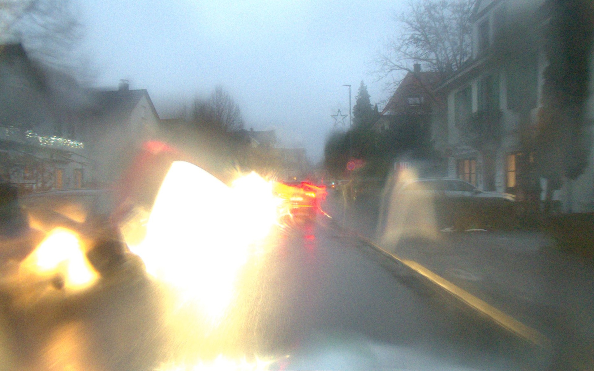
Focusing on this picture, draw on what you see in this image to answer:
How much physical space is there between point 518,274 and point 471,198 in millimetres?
10485

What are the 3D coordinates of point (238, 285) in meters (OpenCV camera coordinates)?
(-0.95, 1.46, 7.47)

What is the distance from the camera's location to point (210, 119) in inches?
1863

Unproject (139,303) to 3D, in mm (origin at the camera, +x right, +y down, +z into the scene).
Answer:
(-2123, 1509, 6547)

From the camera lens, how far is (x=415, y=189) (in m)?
18.3

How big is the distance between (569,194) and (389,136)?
2049cm

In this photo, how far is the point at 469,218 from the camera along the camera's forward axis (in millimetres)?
14532

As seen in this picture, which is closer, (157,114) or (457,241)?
(457,241)

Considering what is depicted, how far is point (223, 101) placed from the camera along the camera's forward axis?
59.0 m

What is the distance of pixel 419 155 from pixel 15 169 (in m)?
25.8

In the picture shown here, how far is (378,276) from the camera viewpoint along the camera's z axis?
850 cm

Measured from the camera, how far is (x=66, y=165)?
113 ft

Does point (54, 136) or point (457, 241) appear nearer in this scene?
point (457, 241)

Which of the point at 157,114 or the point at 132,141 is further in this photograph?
the point at 157,114

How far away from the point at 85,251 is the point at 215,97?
53753 mm

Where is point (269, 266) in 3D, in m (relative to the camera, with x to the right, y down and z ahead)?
(-0.58, 1.46, 9.08)

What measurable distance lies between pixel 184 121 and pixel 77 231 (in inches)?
1662

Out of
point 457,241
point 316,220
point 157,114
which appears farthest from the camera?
point 157,114

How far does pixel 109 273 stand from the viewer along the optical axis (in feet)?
24.2

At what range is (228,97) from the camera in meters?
59.2

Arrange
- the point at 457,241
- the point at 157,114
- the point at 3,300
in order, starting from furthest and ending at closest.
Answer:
the point at 157,114
the point at 457,241
the point at 3,300

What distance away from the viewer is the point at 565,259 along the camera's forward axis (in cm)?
894

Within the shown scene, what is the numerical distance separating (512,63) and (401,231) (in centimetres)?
924
